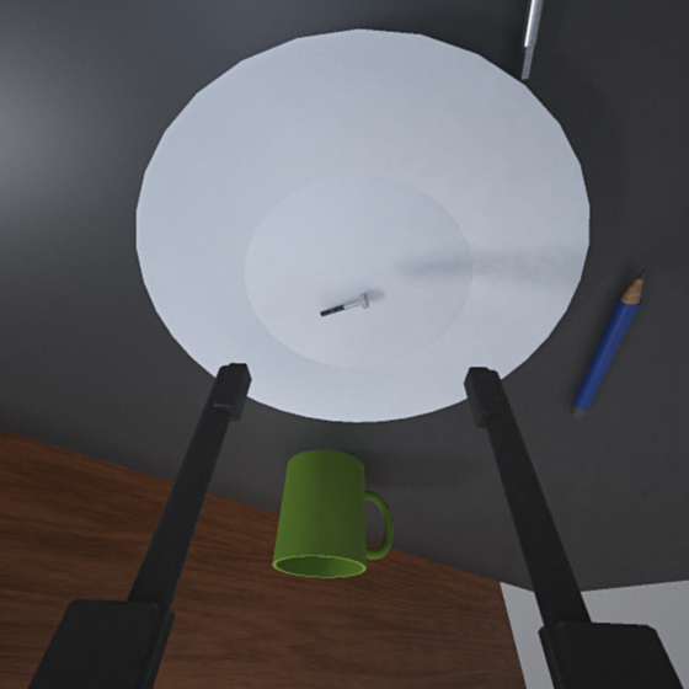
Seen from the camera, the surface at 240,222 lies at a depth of 7 inches.
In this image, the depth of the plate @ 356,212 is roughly 7 inches.
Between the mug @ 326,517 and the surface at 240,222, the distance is 11 inches.
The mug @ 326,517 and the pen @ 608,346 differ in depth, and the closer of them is the pen.
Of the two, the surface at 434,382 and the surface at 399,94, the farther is the surface at 434,382.
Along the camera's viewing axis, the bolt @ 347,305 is 8 inches out.
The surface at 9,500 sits 16 inches from the camera.
